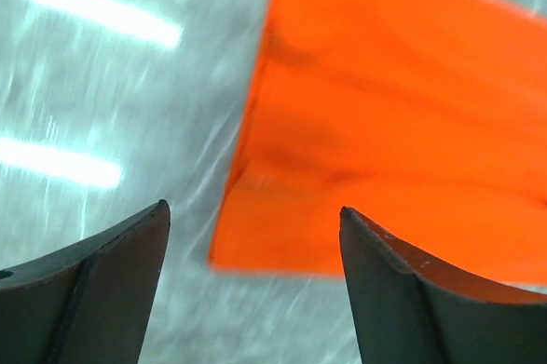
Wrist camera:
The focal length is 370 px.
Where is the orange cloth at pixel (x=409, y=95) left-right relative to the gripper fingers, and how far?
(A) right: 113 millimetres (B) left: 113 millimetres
A
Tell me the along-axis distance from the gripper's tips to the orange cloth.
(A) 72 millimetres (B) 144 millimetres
B
